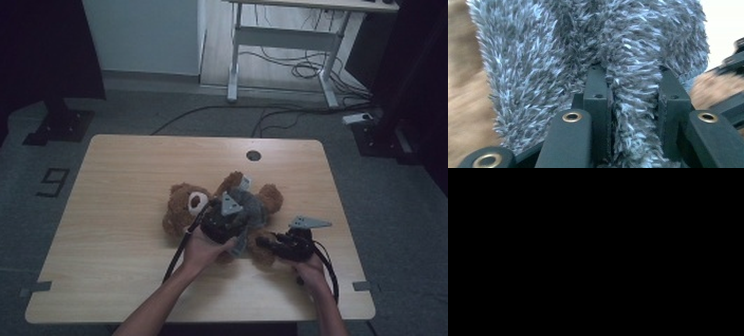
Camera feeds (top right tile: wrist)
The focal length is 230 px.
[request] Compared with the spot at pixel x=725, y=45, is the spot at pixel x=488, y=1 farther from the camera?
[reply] No.
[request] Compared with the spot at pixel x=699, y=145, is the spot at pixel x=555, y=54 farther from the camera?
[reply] Yes.
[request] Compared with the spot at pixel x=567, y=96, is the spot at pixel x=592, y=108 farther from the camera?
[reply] No.
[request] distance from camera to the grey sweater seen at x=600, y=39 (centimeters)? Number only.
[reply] 9.9
